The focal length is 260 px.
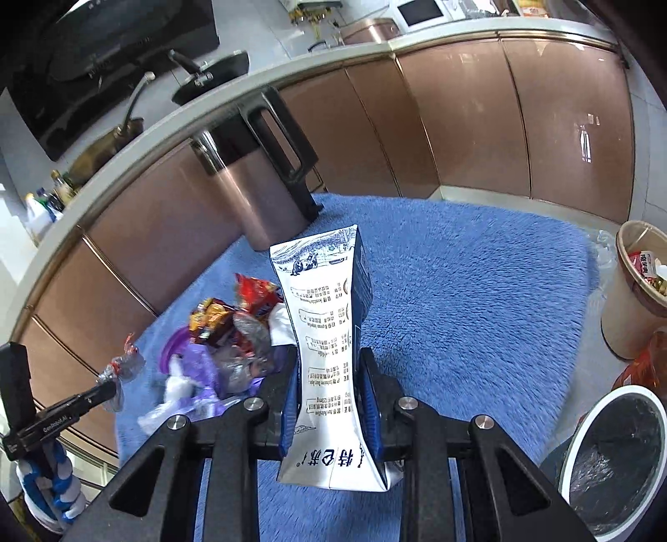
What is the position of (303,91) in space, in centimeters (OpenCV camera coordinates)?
(-7.3, -56.1, 56.5)

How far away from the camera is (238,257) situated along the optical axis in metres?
0.479

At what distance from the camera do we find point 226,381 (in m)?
0.221

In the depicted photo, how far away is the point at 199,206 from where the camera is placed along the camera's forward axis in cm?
52.1

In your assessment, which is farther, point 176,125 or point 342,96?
point 342,96

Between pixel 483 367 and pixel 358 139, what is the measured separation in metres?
0.799

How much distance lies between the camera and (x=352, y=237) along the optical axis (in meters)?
0.134

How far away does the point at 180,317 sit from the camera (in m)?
0.423

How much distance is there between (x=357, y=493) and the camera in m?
0.125

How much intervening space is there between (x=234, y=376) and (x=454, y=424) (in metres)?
0.207

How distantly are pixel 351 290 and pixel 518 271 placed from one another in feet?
0.576

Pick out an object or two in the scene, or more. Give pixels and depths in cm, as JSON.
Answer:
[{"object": "blue towel", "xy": [459, 300], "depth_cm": 19.8}]

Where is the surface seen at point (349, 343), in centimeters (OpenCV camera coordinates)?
(0.8, 2.2, 10.1)

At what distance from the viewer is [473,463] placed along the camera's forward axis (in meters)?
0.053

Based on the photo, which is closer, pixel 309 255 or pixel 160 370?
pixel 309 255

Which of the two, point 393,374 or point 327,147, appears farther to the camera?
point 327,147

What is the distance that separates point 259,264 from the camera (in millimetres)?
415

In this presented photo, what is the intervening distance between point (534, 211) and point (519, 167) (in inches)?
7.86
